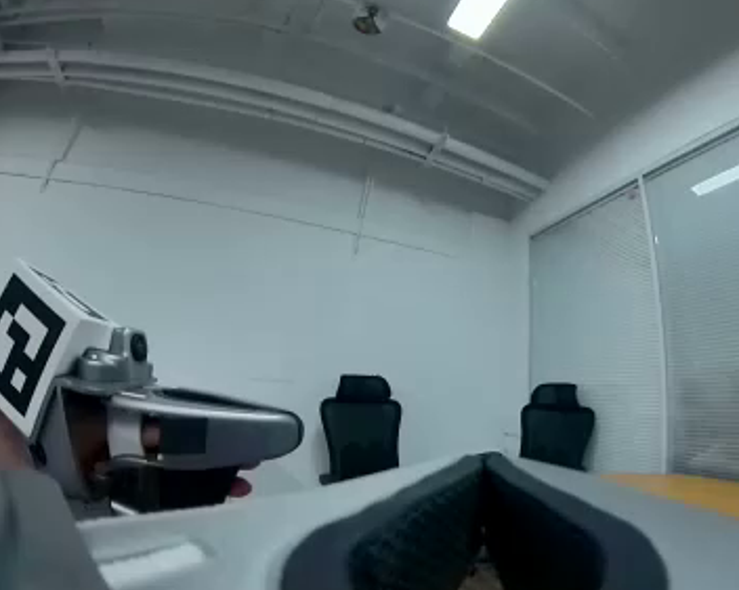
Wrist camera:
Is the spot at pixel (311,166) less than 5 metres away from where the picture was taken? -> Yes.
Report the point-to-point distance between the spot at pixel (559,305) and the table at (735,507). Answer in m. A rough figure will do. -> About 1.7 metres, straight-line.
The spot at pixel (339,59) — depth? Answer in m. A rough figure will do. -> Maybe 2.5 metres.
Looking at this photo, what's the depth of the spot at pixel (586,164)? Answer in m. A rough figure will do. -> Somewhere near 1.8 metres.
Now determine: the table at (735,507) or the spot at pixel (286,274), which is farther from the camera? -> The farther one is the spot at pixel (286,274).
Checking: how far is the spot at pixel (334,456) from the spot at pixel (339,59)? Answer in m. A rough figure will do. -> About 3.0 metres.
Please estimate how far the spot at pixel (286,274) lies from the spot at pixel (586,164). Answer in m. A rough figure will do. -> 2.3 metres or so.
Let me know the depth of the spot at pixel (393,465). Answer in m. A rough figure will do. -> Depth: 1.9 metres.
